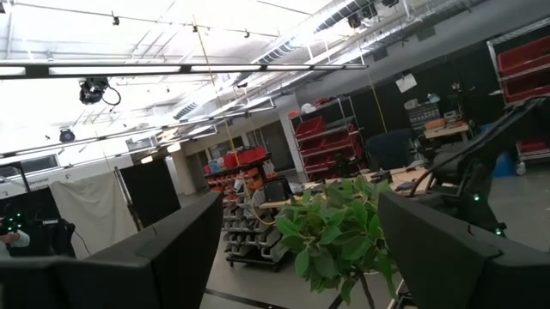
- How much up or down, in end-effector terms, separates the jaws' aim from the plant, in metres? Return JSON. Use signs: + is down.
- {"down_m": 0.161}
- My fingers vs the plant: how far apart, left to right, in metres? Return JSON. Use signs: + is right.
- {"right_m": 0.058}
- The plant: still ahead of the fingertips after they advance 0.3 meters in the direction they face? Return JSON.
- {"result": false}
